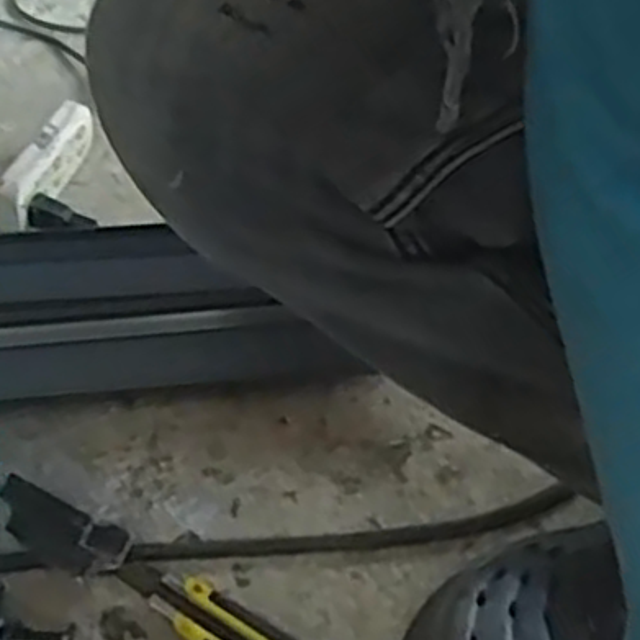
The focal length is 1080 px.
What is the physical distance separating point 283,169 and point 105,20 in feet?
0.224

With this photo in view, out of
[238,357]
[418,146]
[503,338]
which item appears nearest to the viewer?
[418,146]

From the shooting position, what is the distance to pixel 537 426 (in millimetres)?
426

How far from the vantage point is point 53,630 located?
23.39 inches

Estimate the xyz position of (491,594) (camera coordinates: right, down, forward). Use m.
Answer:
(0.082, 0.132, 0.542)

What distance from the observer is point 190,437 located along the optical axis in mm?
669

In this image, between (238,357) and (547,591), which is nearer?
(547,591)

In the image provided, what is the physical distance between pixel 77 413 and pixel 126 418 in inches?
1.26

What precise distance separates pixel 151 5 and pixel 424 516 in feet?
1.343

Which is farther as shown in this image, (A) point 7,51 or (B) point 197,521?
(A) point 7,51

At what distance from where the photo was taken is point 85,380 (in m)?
0.652

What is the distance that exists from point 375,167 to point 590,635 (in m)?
0.307

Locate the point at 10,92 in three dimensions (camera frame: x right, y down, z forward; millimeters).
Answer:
(-274, -201, 926)

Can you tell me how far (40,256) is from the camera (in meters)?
0.742

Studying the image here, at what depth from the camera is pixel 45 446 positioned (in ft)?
2.181

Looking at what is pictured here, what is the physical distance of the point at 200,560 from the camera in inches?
23.99

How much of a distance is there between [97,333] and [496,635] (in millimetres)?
289

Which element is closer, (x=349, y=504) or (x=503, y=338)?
(x=503, y=338)

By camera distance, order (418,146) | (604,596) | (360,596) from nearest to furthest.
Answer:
(418,146), (604,596), (360,596)

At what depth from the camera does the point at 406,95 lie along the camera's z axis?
30.3 cm

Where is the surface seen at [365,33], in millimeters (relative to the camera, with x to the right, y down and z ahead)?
(13, -79, 292)

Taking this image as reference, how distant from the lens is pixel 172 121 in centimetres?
30.4
